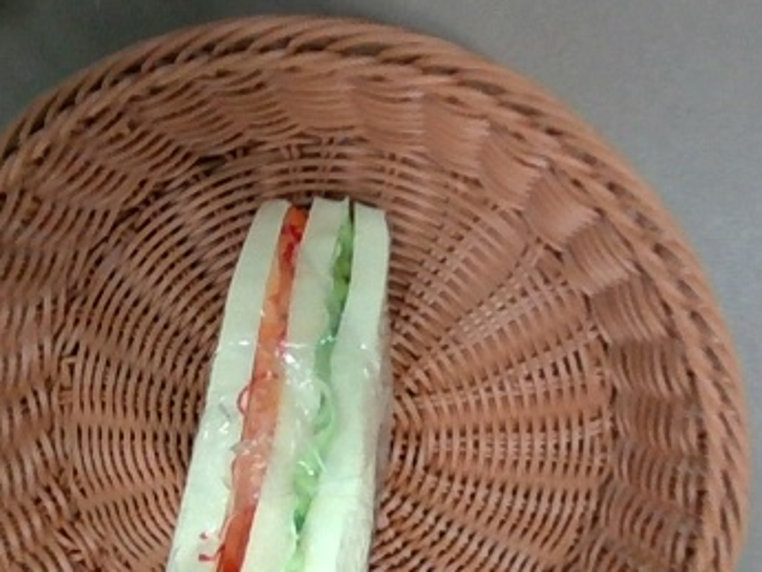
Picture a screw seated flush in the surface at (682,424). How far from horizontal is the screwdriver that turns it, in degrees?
34°
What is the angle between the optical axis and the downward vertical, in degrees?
12°
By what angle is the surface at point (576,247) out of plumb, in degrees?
27°
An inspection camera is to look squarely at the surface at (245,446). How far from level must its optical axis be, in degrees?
59°
